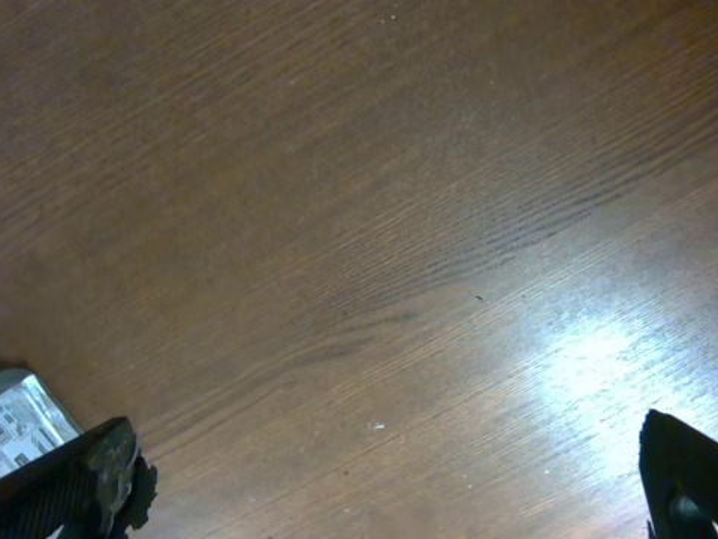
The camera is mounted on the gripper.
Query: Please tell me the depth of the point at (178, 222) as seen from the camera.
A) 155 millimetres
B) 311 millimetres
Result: B) 311 millimetres
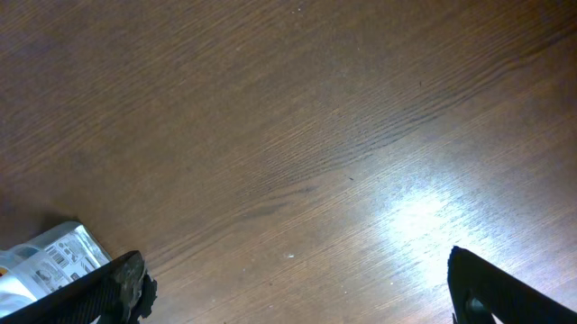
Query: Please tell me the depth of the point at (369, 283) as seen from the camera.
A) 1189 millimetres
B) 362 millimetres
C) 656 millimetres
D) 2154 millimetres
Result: B) 362 millimetres
